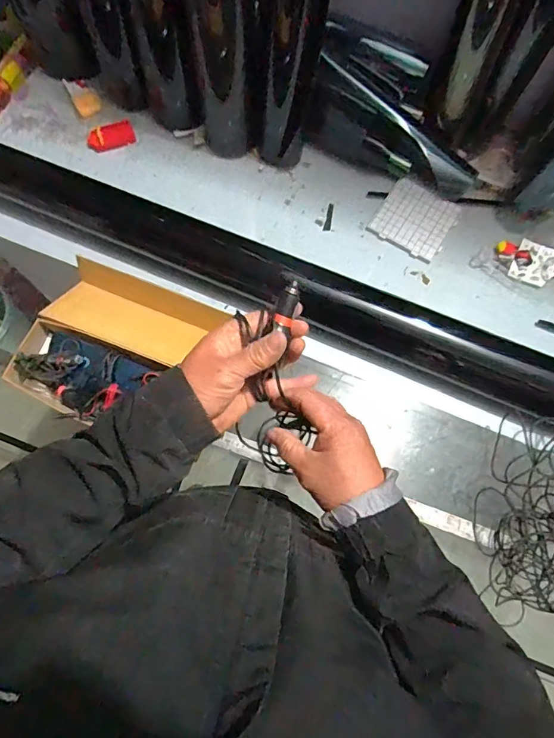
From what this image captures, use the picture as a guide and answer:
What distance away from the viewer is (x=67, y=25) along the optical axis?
942mm

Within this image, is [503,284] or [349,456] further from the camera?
[503,284]

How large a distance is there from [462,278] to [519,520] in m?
0.460

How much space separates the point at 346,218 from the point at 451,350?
0.344 m

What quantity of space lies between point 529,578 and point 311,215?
0.767m

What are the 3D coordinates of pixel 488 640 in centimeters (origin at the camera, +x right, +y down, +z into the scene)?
(16.8, 21.5, 35.7)

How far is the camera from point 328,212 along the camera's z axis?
944mm

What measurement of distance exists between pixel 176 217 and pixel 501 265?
692mm

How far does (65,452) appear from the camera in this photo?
1.248 feet

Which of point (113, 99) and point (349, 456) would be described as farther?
point (113, 99)

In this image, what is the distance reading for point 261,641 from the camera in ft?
0.860

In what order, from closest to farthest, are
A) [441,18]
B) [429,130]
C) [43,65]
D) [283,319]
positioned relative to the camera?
[283,319], [441,18], [429,130], [43,65]

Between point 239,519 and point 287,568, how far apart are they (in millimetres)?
79

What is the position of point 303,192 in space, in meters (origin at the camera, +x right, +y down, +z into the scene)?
(0.056, -0.375, 0.954)

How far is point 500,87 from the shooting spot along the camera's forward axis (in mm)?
822

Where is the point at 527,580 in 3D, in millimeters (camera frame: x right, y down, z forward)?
(399, 338, 717)

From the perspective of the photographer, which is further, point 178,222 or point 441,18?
point 178,222

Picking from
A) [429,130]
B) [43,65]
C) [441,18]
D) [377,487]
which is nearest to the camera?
[377,487]

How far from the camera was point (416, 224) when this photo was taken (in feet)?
3.040

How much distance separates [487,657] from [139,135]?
1.064 m

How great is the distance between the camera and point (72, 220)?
39.58 inches

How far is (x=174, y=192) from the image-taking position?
0.960 meters

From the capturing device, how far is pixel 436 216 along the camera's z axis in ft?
3.046
